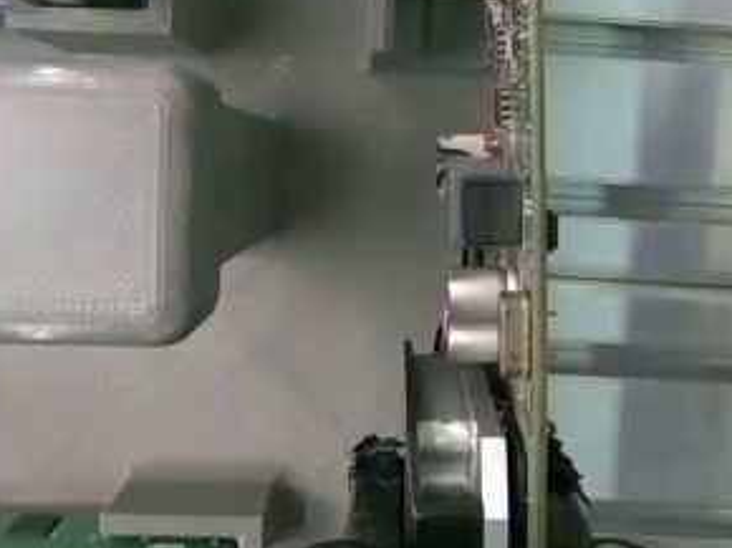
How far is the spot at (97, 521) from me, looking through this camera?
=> Along the camera's viewing axis, the spot at (97, 521) is 0.236 m out.
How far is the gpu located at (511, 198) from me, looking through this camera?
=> Along the camera's viewing axis, the gpu located at (511, 198) is 0.124 m out.
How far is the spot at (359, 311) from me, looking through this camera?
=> Along the camera's viewing axis, the spot at (359, 311) is 0.242 m out.
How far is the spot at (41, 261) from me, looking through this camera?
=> Along the camera's viewing axis, the spot at (41, 261) is 0.099 m out.
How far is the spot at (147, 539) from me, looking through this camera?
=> Along the camera's viewing axis, the spot at (147, 539) is 0.225 m out.
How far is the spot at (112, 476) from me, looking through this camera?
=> Along the camera's viewing axis, the spot at (112, 476) is 0.248 m out.
